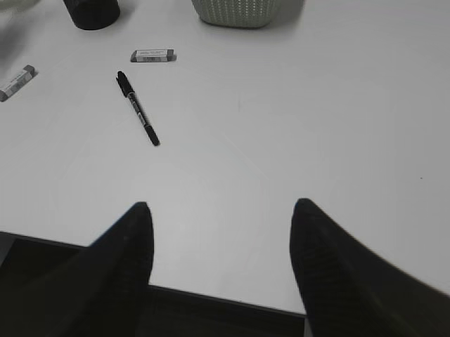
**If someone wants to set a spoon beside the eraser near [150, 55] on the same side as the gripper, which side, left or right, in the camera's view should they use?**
right

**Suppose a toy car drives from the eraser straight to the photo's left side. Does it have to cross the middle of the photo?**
no

